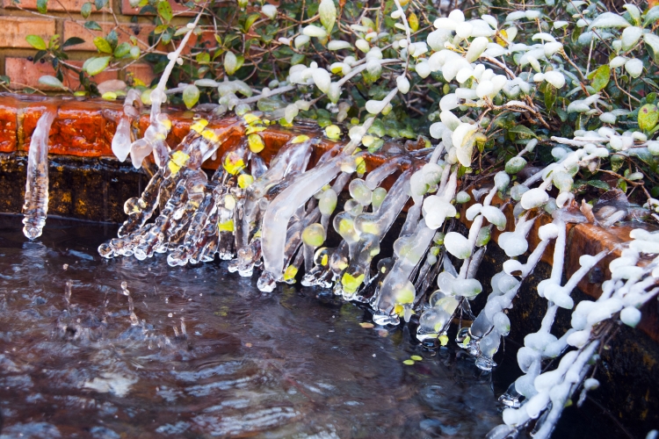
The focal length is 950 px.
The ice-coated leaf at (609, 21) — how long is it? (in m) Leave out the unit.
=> 0.04
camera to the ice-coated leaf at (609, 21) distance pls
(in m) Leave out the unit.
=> 1.14
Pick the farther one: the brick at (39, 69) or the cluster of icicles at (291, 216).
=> brick
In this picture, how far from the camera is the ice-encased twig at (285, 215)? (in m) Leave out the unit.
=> 1.19
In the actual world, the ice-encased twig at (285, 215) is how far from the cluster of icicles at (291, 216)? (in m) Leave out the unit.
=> 0.04
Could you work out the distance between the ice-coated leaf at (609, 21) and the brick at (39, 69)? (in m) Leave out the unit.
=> 1.00
